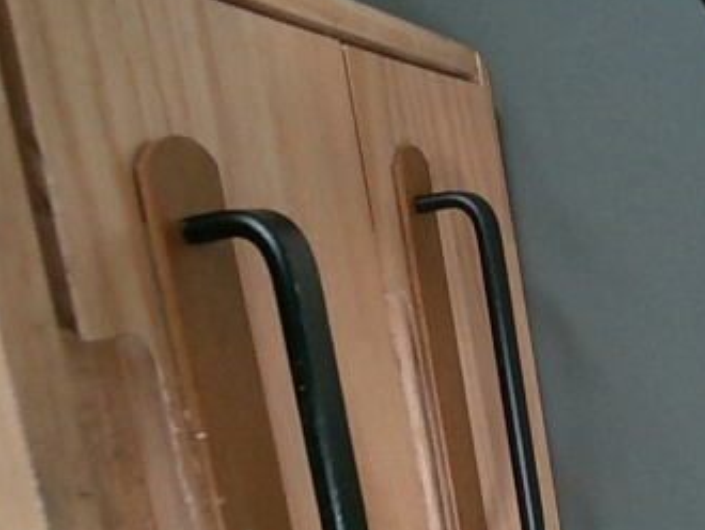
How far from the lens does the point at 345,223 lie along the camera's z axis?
0.307 m

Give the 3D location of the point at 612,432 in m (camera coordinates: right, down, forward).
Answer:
(0.150, 0.096, 0.457)

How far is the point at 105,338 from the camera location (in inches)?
7.73

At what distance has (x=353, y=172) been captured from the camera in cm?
32.1

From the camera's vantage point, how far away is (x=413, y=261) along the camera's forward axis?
0.349 m

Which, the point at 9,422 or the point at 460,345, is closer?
the point at 9,422

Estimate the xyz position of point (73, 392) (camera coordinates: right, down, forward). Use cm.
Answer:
(-6.1, 2.9, 18.6)

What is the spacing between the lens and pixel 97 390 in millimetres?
192

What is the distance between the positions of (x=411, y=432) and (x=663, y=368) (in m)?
0.186

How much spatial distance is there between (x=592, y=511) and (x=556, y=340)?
4.14 inches

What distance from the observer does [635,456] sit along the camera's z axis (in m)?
0.450

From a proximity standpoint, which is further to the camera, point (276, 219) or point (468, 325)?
point (468, 325)

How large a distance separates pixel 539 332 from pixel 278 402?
0.878 ft

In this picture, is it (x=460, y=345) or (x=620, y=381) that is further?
(x=620, y=381)

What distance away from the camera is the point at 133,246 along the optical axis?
0.210 meters

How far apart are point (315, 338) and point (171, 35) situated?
0.095 metres

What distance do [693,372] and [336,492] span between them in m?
0.291

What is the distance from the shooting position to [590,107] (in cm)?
44.6

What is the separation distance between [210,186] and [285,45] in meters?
0.078

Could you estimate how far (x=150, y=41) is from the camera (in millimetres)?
232

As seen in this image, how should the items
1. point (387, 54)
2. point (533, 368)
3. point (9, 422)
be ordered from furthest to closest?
point (533, 368) → point (387, 54) → point (9, 422)

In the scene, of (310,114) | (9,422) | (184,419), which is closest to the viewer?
(9,422)

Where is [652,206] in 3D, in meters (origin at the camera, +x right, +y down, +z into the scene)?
(0.161, -0.032, 0.434)
